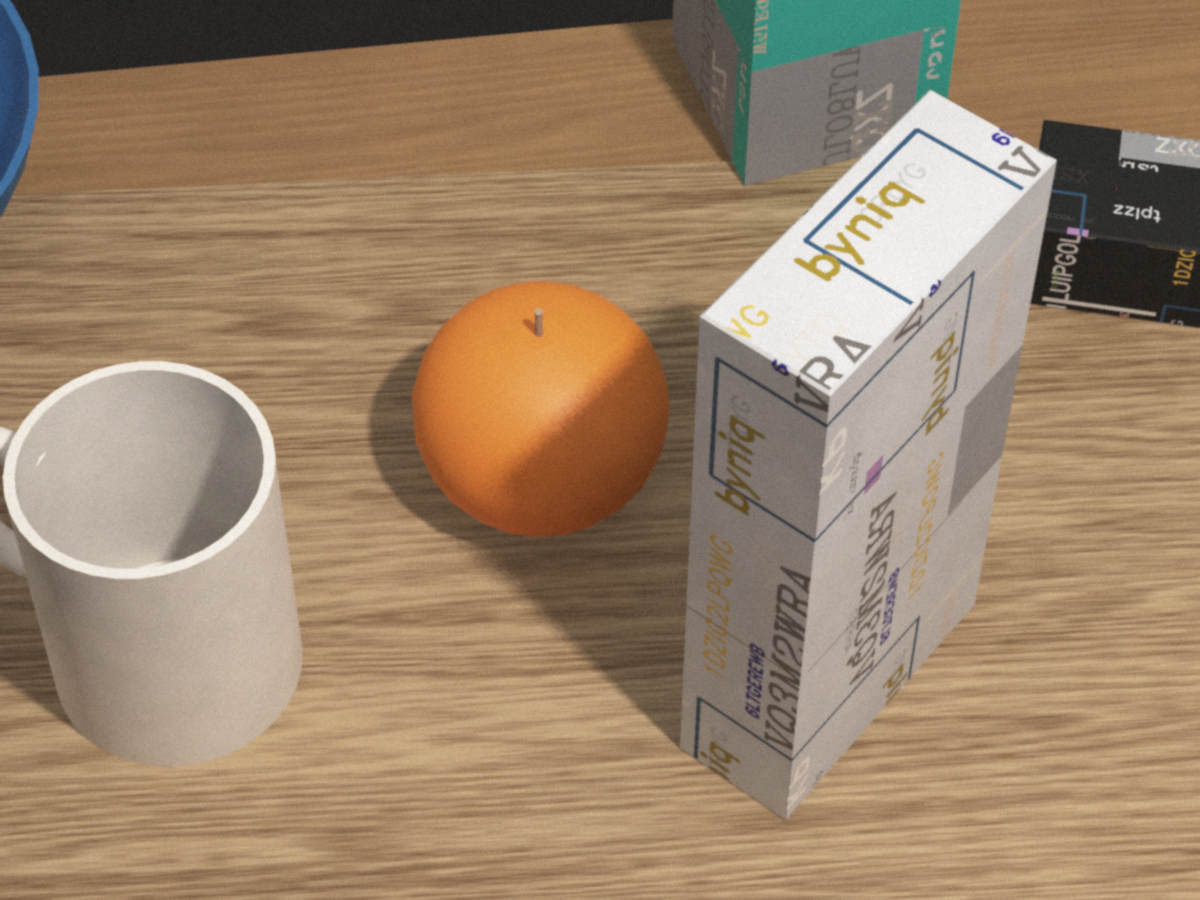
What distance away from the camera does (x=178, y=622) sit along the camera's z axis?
2.616ft

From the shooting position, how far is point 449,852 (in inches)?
32.97

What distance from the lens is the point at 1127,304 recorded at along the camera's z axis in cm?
95.0

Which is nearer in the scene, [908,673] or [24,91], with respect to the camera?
[908,673]

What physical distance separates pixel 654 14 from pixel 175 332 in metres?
1.326

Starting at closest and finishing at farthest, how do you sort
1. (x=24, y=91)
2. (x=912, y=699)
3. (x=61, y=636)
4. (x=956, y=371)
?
1. (x=956, y=371)
2. (x=61, y=636)
3. (x=912, y=699)
4. (x=24, y=91)

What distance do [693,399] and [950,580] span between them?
122 millimetres

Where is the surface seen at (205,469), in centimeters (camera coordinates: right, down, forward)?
(-11.4, 0.6, 85.4)

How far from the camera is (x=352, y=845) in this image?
83.9 cm

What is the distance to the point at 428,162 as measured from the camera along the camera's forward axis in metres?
0.998

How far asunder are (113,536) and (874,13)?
29.2cm

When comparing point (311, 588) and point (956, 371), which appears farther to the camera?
point (311, 588)

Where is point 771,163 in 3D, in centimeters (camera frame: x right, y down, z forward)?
(5.7, -9.5, 98.4)

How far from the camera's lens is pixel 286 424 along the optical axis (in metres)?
0.929

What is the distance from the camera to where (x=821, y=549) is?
2.431ft

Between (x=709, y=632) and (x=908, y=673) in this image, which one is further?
(x=908, y=673)

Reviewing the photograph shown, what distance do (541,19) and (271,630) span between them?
1447 mm

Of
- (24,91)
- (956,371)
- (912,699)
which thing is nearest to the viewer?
(956,371)

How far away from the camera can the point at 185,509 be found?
87.3 cm

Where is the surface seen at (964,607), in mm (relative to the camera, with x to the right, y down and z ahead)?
(108, 47, 880)

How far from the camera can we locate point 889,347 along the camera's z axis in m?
0.703

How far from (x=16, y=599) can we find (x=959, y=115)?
330 millimetres

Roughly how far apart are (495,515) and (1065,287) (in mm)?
209
